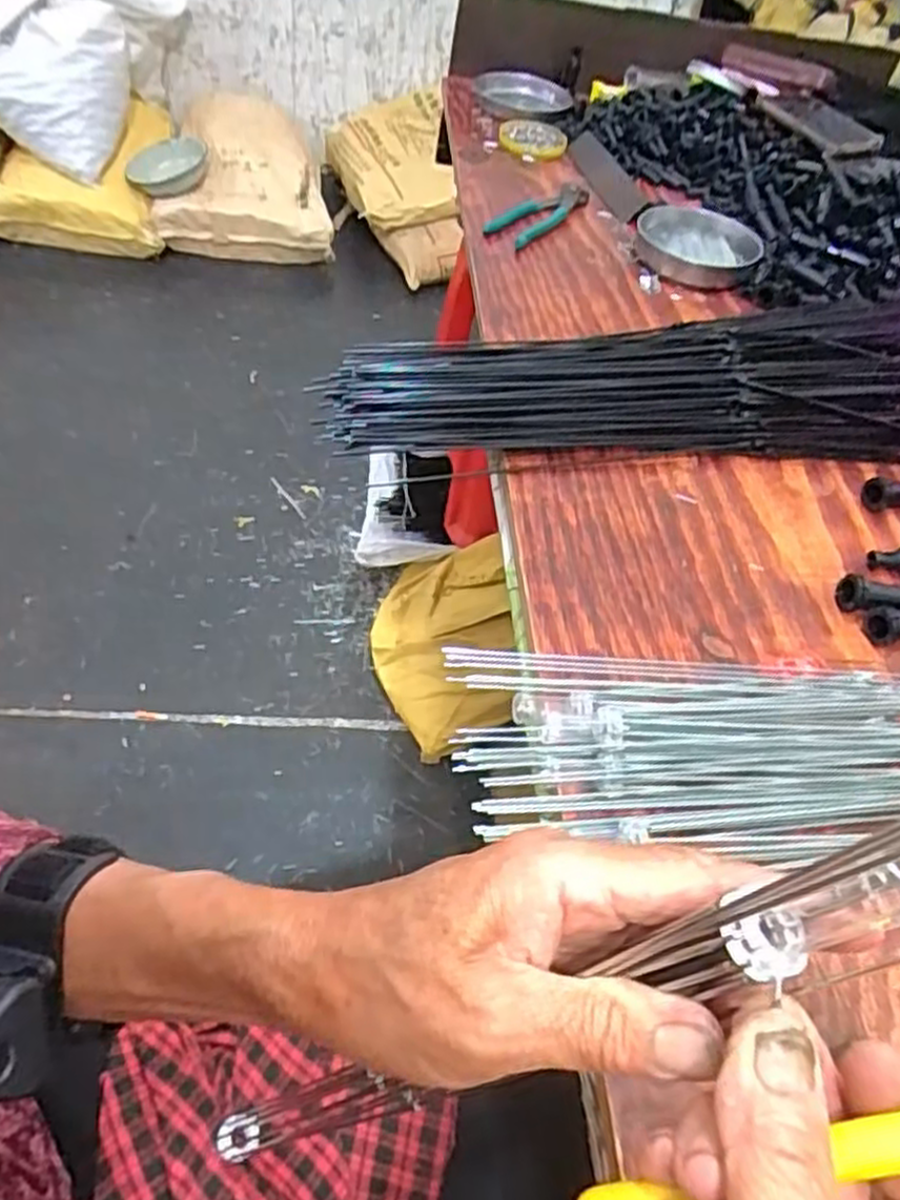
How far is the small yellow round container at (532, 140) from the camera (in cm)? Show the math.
Edges: (498, 140), (567, 140)
Actual span across the line of sight ~ 8.7 cm
Span in the image = 567 - 498 = 69 px
Focal length ~ 810 px
Depth = focal length * actual span / span in the image = 810 * 8.7 / 69 = 102.1 cm
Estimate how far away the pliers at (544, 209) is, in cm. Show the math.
Edges: (487, 237), (576, 184)
Actual span across the line of sight ~ 11.3 cm
Span in the image = sqrt((576 - 487)**2 + (237 - 184)**2) = 104 px
Depth = focal length * actual span / span in the image = 810 * 11.3 / 104 = 88.0 cm
